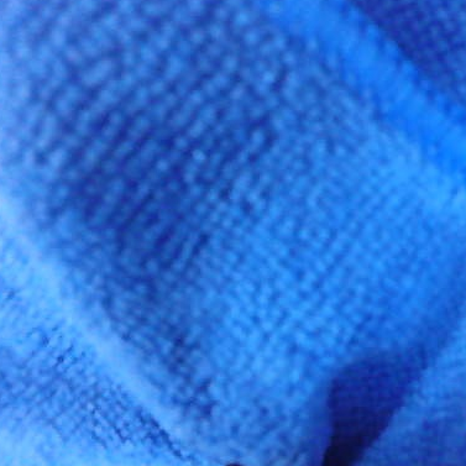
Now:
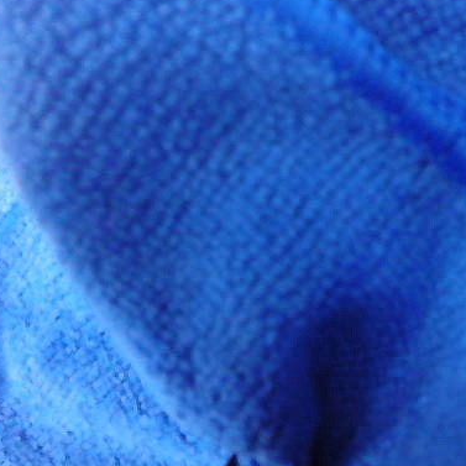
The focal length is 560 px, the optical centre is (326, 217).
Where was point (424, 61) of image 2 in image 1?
moved
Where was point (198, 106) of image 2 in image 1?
moved
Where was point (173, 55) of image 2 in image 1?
moved
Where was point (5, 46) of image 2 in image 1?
moved
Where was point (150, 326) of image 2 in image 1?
moved
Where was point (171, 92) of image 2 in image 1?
moved
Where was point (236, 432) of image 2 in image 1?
moved
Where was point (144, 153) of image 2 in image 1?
moved
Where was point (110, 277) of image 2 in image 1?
moved
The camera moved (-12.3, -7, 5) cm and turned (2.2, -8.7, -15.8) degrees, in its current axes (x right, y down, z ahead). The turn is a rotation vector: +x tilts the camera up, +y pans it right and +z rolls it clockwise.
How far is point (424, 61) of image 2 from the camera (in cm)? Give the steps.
Match in image 1: it moved, so can't triangulate
Depth by eye: about 7.6 cm
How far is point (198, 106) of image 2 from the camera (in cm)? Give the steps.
Match in image 1: it moved, so can't triangulate
Depth by eye: about 7.7 cm
